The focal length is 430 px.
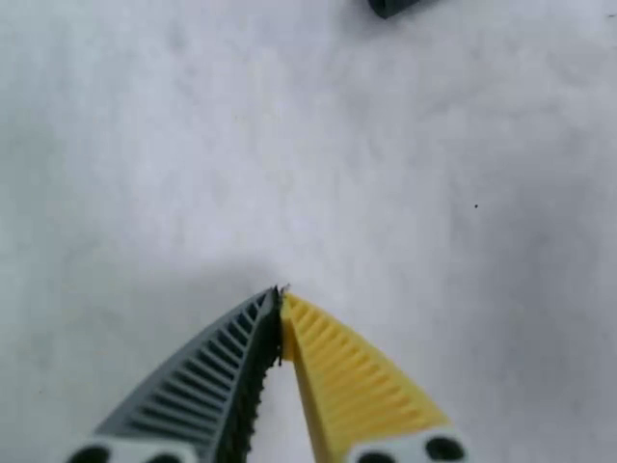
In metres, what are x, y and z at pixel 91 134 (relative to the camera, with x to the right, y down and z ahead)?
(-0.077, -0.034, 0.153)

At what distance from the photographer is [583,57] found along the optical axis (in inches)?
5.90

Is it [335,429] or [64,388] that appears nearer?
[335,429]

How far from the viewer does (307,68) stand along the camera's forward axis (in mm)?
154

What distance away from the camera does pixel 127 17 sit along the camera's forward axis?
0.524 ft

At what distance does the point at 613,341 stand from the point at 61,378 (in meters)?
0.18

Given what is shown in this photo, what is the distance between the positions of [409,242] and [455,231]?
0.051ft

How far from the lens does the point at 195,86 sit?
0.507 ft

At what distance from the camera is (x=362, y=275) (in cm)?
14.3

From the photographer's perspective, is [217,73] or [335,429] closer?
[335,429]

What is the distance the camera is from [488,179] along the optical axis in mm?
146

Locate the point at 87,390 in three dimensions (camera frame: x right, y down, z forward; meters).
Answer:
(-0.071, 0.051, 0.140)

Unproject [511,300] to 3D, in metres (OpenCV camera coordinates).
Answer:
(0.065, 0.022, 0.140)

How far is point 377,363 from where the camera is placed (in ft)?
0.32

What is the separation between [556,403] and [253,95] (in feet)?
0.46

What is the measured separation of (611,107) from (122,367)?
0.603 ft

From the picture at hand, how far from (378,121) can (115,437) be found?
0.12 m

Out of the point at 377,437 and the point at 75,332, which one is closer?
the point at 377,437

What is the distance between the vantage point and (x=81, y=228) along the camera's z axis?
14.9 cm

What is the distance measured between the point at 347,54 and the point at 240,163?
0.05 metres

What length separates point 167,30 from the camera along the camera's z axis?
158 mm
